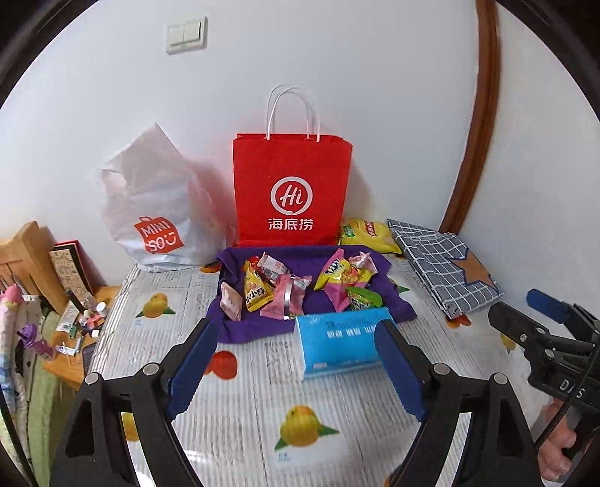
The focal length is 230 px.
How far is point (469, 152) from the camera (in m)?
0.503
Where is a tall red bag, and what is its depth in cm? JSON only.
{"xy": [290, 180], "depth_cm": 42.9}
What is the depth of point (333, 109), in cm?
43.2
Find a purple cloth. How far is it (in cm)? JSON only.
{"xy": [303, 261], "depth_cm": 52.2}
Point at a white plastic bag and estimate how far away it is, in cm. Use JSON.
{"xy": [157, 210], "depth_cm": 35.9}
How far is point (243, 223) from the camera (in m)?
0.475
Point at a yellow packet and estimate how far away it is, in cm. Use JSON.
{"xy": [257, 291], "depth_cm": 40.2}
